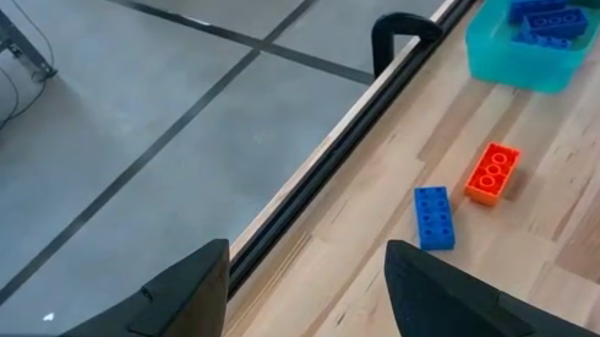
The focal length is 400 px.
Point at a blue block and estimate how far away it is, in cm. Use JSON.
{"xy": [431, 204], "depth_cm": 39.7}
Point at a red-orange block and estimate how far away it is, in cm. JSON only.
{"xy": [494, 168], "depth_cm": 40.2}
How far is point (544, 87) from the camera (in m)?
0.454
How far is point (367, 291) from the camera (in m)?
0.385
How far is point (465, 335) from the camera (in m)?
0.070
